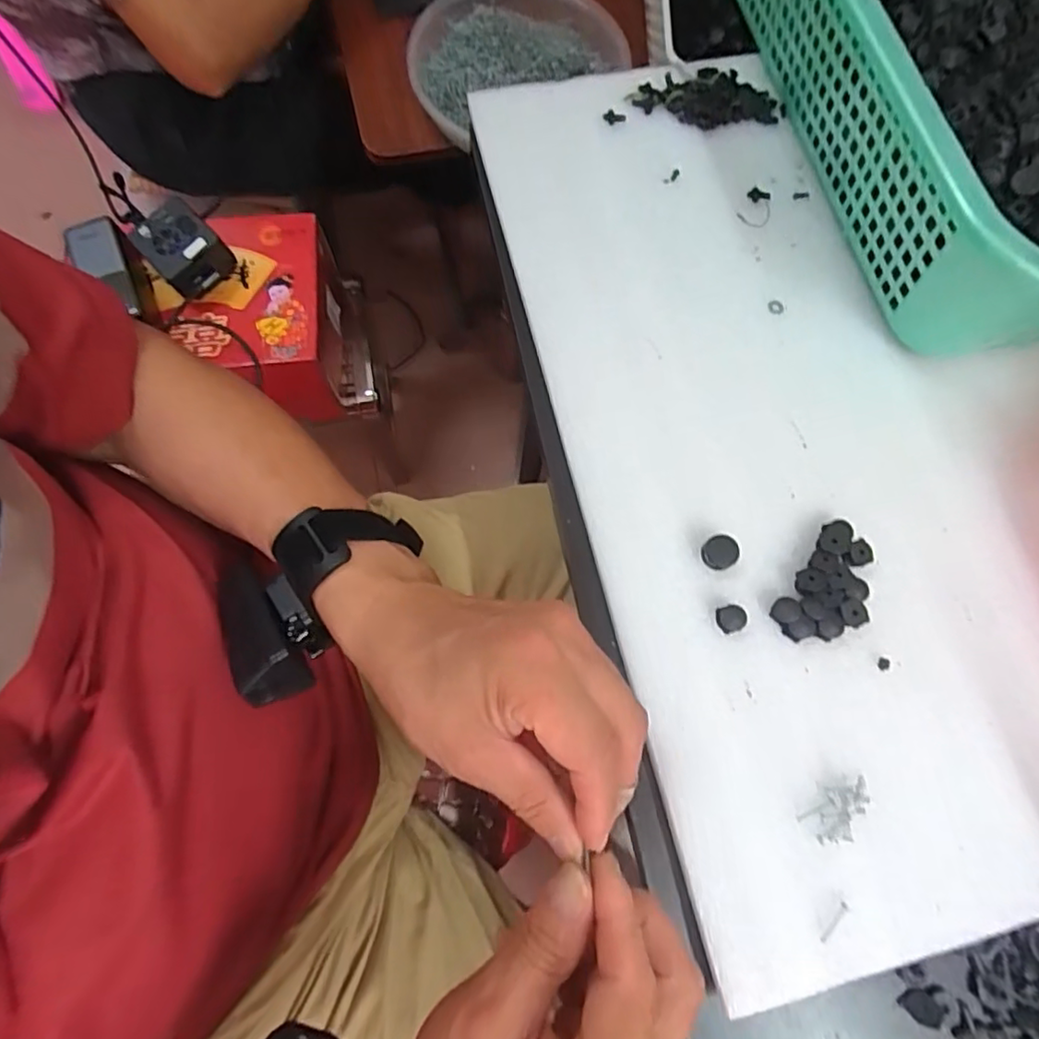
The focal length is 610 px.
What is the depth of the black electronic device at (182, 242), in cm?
66.3
